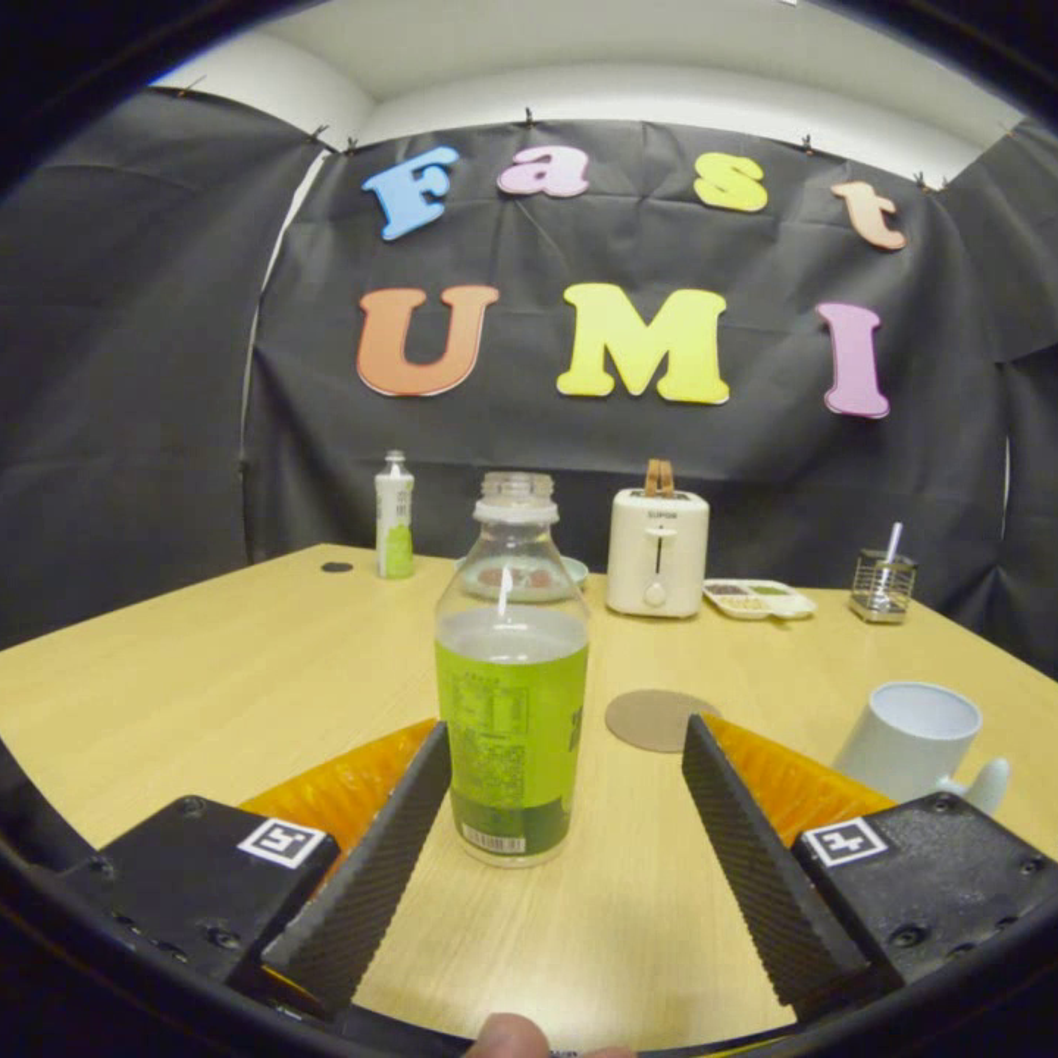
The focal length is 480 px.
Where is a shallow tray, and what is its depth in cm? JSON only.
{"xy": [760, 598], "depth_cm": 62.7}
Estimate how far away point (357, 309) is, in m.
0.851
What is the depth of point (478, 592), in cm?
16.2
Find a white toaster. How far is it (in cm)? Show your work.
Position in the image: (657, 551)
Opposite edges: (611, 549), (706, 556)
Size in pixels = √((706 − 611)² + (556 − 549)²) = 95 px
Actual size ≈ 11.9 cm
Depth = focal length × actual size / size in pixels = 480 × 11.9 / 95 = 60.1 cm
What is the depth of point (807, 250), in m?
0.793
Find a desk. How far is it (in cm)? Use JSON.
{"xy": [206, 691], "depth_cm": 26.4}
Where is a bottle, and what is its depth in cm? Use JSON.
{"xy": [512, 682], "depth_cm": 15.0}
